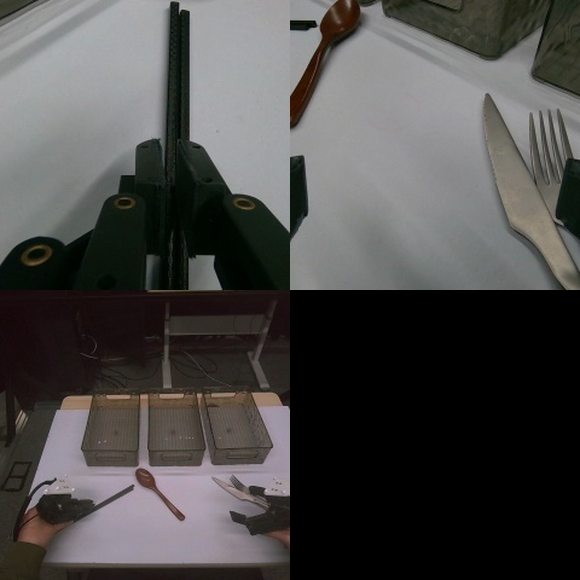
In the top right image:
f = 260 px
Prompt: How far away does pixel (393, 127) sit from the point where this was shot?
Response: 18.0 centimetres

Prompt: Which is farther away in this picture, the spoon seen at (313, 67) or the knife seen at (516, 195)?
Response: the spoon

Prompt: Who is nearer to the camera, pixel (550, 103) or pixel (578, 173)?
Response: pixel (578, 173)

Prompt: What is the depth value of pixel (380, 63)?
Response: 22.8 centimetres

